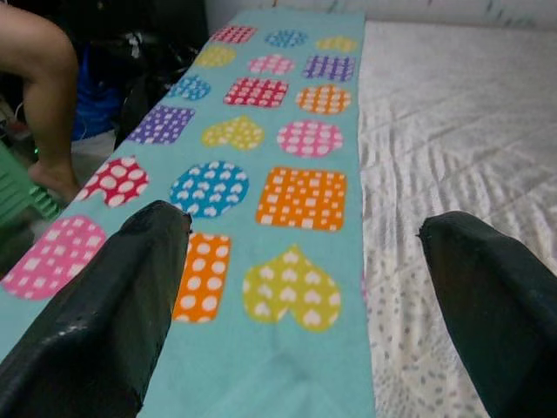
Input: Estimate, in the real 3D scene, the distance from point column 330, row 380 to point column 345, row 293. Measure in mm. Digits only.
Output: 108
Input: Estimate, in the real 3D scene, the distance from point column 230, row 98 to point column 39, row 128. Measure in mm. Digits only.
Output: 498
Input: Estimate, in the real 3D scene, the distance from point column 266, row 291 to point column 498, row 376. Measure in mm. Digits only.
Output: 388
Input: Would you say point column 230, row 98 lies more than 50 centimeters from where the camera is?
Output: Yes.
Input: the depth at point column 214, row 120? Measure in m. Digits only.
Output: 0.736
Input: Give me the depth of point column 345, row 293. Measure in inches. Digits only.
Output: 17.5
